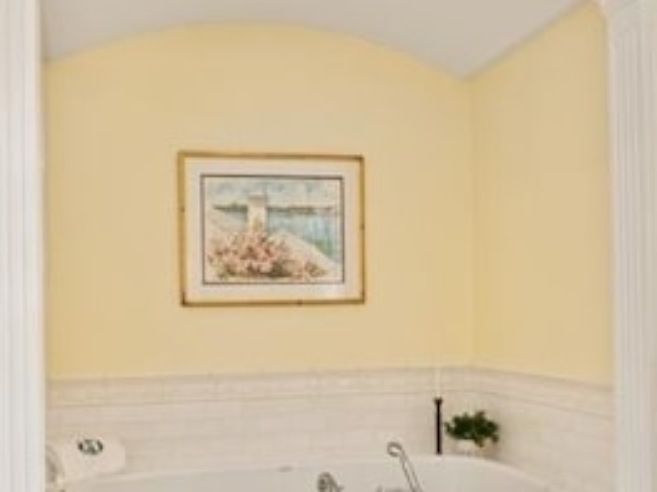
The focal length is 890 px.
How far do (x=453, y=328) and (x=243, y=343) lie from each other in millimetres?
958

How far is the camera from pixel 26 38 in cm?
226

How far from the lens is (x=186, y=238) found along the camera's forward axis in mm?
3690

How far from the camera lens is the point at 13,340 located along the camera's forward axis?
7.16ft

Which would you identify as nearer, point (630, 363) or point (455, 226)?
point (630, 363)

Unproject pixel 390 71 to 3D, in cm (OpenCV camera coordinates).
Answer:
(27, -76, 400)

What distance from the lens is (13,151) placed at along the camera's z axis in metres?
2.23

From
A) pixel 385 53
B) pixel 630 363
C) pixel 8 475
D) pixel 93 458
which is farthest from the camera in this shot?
pixel 385 53

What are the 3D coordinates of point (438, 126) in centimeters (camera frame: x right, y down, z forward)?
(49, -53, 405)

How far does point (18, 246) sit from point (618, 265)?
1.80 metres

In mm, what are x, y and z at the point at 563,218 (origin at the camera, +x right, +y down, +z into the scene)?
(862, -94, 3316)

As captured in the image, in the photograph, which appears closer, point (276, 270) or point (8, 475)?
point (8, 475)

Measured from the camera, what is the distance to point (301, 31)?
3896mm

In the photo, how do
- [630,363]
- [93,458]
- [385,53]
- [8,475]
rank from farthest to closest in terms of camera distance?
[385,53] → [93,458] → [630,363] → [8,475]

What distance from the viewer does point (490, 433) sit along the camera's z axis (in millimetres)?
3675

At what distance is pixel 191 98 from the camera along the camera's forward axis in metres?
3.76

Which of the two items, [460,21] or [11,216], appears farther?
[460,21]

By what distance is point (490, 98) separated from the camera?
3.91 metres

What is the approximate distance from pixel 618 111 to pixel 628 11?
0.99 feet

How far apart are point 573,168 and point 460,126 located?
0.91 metres

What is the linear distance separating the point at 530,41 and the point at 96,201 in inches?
72.2

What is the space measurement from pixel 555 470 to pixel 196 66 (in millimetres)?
2171

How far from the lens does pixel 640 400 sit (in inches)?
107
